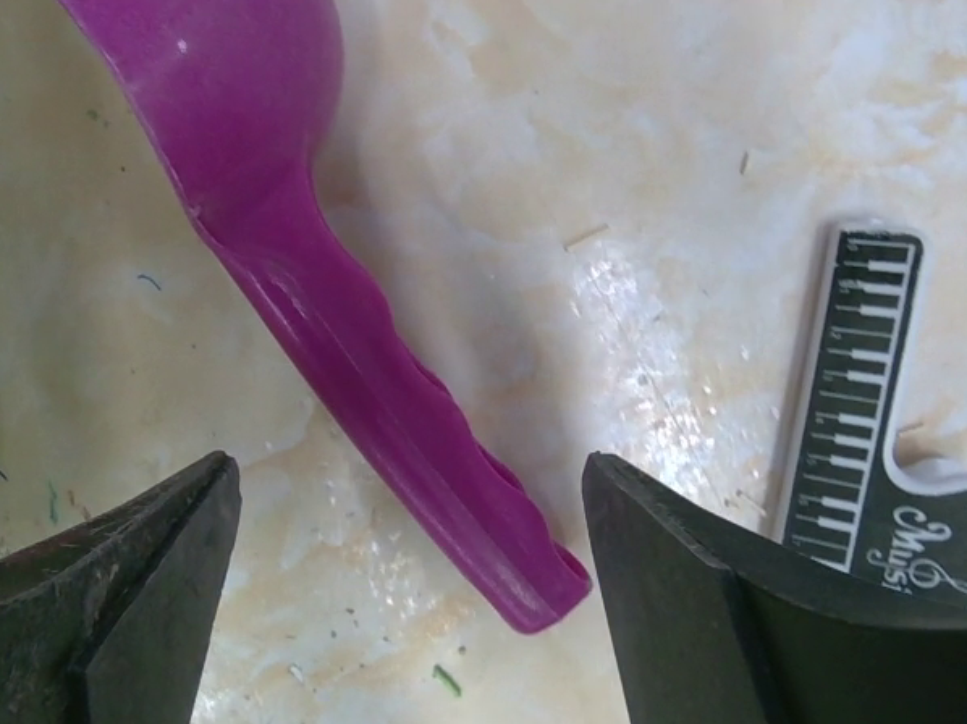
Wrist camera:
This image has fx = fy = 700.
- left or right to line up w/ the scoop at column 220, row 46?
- Left, I think.
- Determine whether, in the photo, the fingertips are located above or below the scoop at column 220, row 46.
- The fingertips appear below the scoop at column 220, row 46 in the photo.
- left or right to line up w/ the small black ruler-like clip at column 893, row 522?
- Right, I think.
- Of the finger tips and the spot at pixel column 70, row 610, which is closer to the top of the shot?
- The finger tips are nearer the top of the shot than the spot at pixel column 70, row 610.
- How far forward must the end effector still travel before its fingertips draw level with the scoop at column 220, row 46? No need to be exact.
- It's 4 cm.
